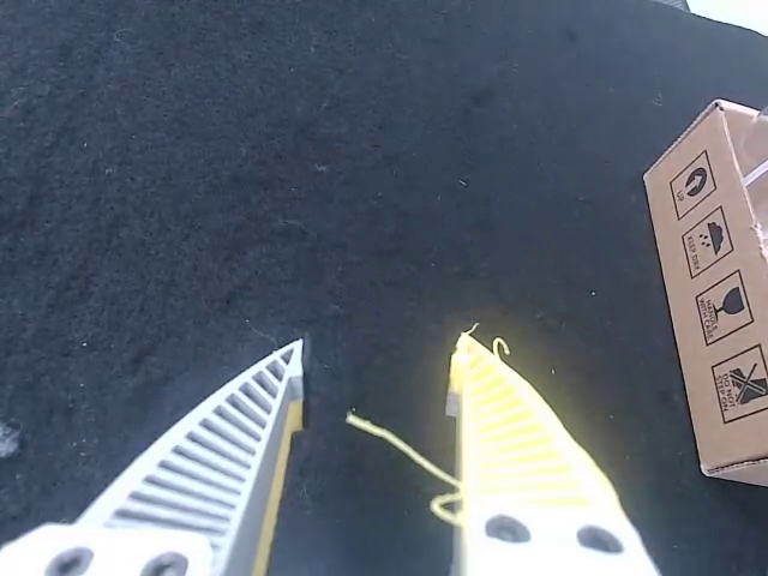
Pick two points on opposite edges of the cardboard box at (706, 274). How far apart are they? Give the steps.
Actual span ≈ 15.7 cm
Edges: (706, 109), (706, 474)
Span in the image = 474 - 109 = 365 px
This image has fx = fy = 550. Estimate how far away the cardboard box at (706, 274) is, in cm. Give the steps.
Distance = focal length × actual span / span in the image = 550 × 15.7 / 365 = 23.7 cm
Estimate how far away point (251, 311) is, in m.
0.201
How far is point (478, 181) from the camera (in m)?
0.260
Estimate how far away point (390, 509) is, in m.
0.178
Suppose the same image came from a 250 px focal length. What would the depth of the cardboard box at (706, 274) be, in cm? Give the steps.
Distance = focal length × actual span / span in the image = 250 × 15.7 / 365 = 10.8 cm
